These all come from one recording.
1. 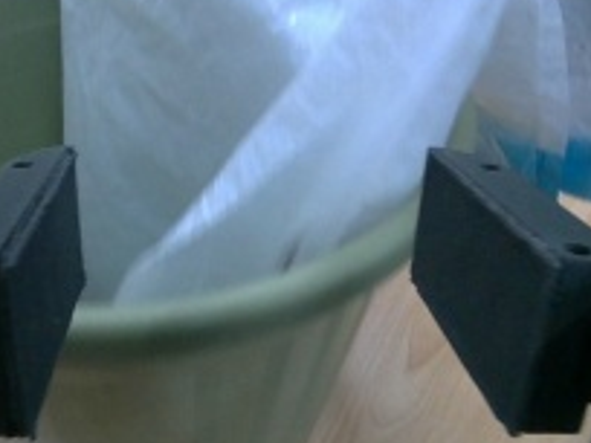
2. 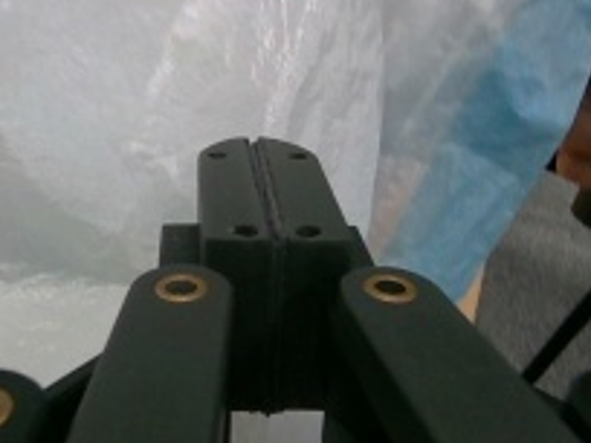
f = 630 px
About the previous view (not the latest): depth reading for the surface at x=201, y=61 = 18.7 centimetres
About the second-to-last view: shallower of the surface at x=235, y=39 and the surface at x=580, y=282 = the surface at x=580, y=282
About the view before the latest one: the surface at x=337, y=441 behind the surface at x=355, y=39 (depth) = 16.4 centimetres
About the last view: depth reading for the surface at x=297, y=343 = 9.0 centimetres
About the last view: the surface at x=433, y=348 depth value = 6.7 centimetres
